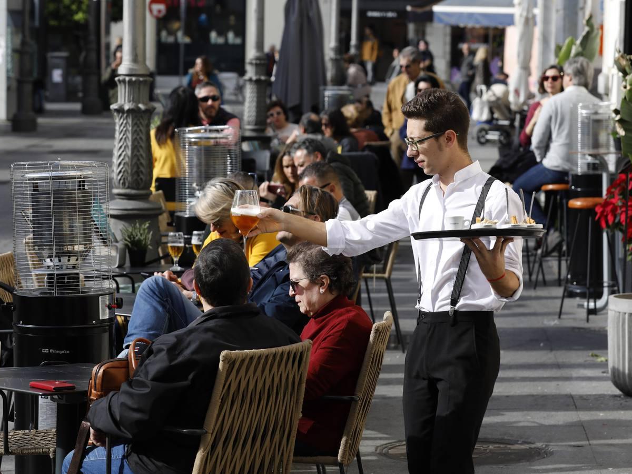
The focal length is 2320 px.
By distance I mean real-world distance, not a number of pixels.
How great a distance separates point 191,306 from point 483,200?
3077 mm

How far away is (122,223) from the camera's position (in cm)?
1810

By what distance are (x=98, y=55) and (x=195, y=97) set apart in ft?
183

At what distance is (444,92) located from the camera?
306 inches

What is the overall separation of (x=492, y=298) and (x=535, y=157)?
632 inches

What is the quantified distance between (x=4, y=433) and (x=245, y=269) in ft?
4.04

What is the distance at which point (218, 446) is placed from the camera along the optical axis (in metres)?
7.88

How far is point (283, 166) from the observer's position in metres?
18.5

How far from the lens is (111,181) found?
37.8 m

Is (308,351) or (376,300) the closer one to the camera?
(308,351)

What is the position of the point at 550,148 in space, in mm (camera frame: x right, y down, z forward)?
(2237, -841, 22106)

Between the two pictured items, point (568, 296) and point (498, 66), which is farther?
point (498, 66)

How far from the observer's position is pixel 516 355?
55.4 ft

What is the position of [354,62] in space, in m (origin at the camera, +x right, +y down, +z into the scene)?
(0.96, -4.34, 57.78)

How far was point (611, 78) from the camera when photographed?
27151 millimetres

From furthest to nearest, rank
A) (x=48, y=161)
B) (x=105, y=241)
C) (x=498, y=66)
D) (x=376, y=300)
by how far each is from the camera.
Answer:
(x=498, y=66) > (x=376, y=300) > (x=105, y=241) > (x=48, y=161)

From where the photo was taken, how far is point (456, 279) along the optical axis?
301 inches

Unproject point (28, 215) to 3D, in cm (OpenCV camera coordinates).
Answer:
(-142, -11, 1148)

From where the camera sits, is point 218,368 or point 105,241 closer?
point 218,368

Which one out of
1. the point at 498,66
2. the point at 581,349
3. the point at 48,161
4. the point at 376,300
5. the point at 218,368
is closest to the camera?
the point at 218,368

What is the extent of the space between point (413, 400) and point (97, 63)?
66082mm

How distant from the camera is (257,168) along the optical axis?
2384 centimetres

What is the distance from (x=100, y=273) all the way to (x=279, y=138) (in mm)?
15511
